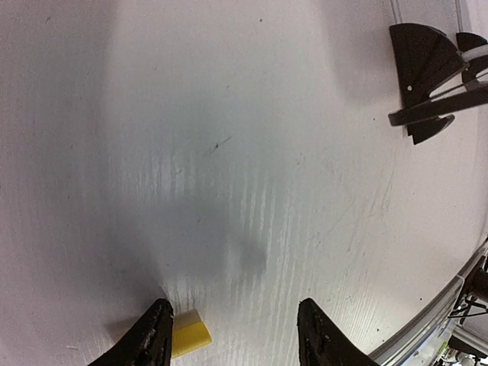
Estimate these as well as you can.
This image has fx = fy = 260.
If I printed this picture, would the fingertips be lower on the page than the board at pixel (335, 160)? yes
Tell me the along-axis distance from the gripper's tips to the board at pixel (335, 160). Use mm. 50 millimetres
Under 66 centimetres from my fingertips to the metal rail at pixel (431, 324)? yes
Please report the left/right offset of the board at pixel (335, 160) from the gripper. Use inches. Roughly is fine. right 2 inches
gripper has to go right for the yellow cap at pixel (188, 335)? no
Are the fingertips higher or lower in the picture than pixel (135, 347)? higher
